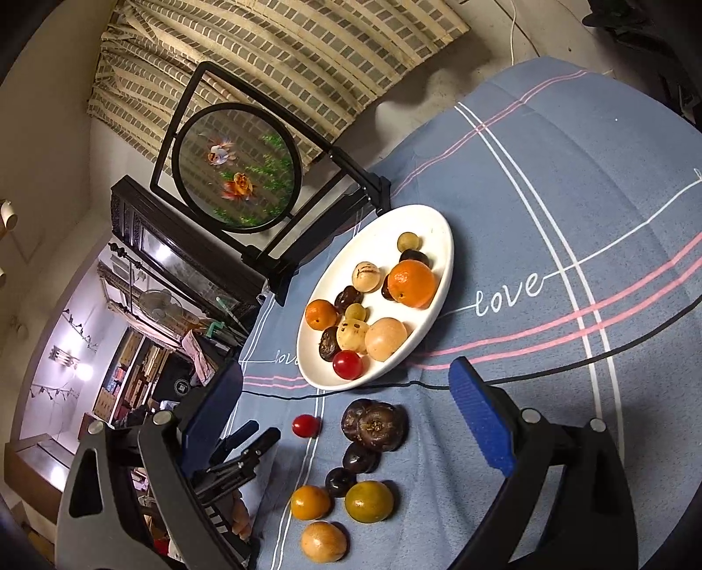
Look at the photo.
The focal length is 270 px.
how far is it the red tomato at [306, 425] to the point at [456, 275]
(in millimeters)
237 millimeters
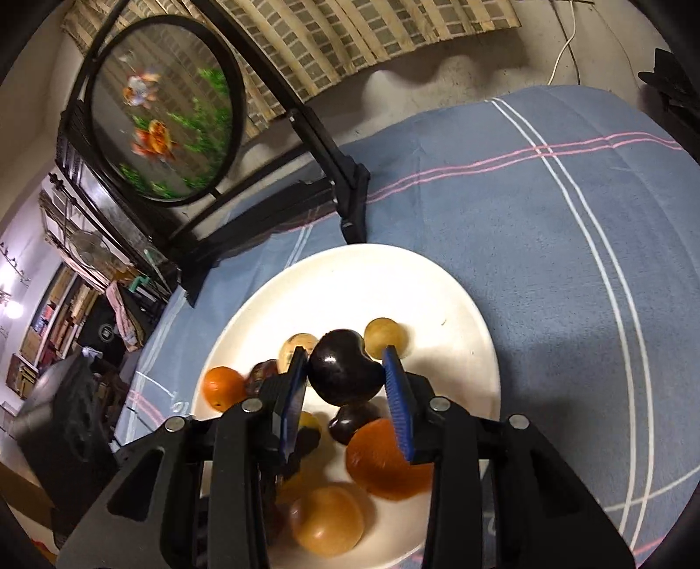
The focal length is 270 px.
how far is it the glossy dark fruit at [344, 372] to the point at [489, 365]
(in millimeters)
70 millimeters
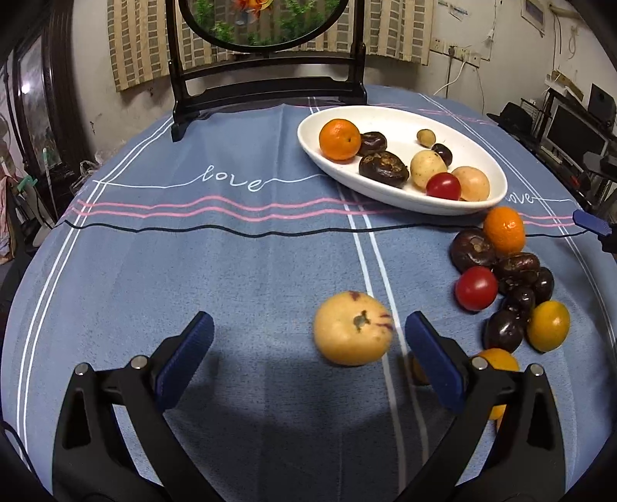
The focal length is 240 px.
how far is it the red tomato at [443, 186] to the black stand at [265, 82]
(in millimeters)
372 millimeters
